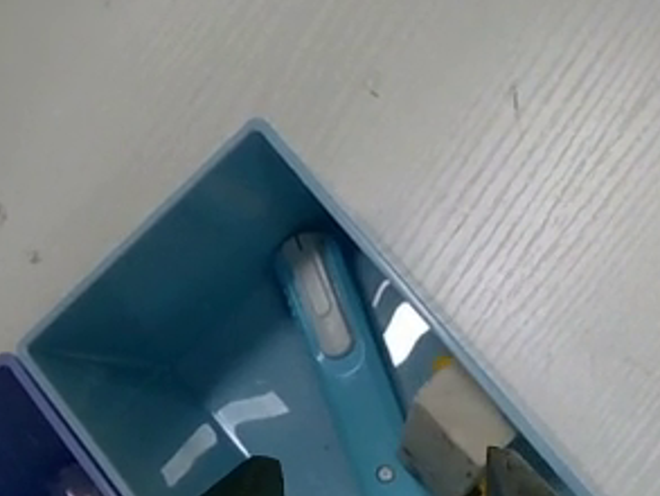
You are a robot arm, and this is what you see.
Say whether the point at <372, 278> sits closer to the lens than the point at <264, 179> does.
no
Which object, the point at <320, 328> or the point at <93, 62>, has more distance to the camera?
the point at <93, 62>
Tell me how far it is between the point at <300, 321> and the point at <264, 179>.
50 mm
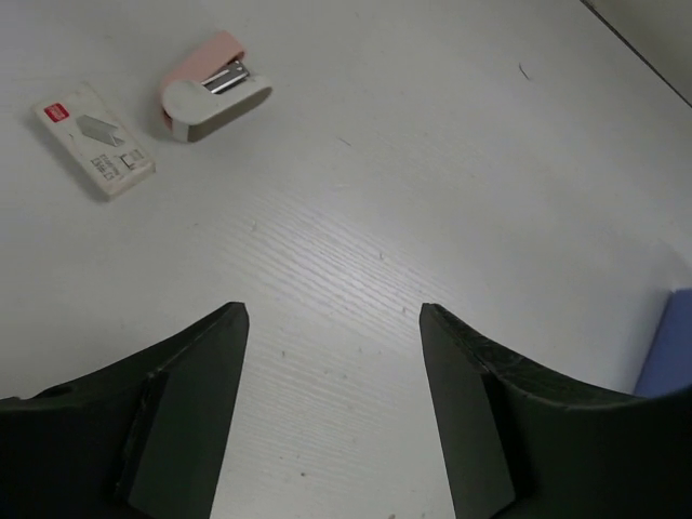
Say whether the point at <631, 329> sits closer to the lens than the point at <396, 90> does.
no
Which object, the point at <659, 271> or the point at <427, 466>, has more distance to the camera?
the point at <659, 271>
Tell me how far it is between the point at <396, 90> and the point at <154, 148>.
175 mm
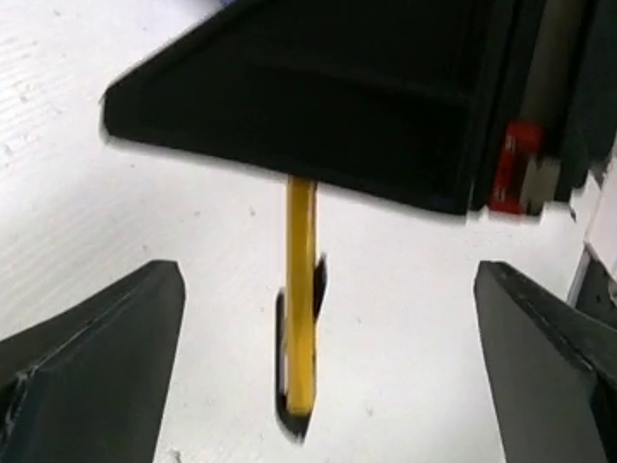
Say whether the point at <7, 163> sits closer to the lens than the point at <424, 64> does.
no
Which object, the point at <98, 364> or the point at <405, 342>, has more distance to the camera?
the point at <405, 342>
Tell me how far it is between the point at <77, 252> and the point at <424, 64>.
192 mm
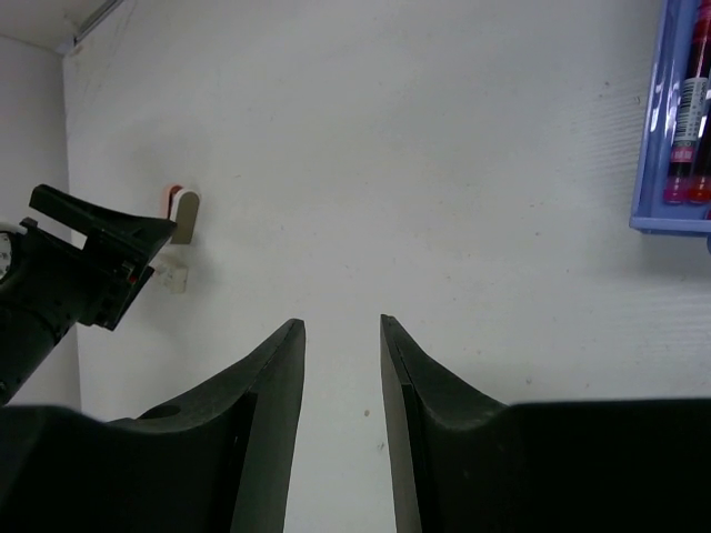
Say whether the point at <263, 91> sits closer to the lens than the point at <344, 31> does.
no
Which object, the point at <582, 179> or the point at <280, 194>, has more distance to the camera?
the point at <280, 194>
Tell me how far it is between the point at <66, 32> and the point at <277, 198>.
547 mm
